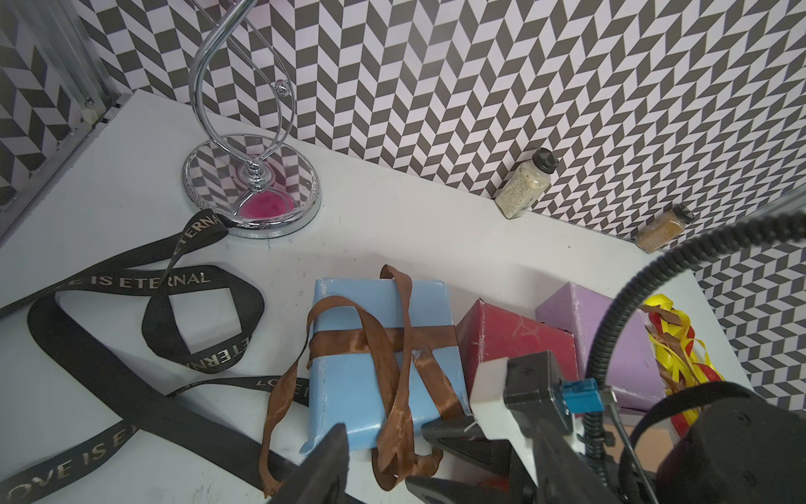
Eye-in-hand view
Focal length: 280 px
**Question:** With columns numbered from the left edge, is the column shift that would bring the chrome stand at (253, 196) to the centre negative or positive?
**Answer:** Positive

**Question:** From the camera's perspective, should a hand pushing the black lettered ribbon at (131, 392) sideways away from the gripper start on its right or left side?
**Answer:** Right

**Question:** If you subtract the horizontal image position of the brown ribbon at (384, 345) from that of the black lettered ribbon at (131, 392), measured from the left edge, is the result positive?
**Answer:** No

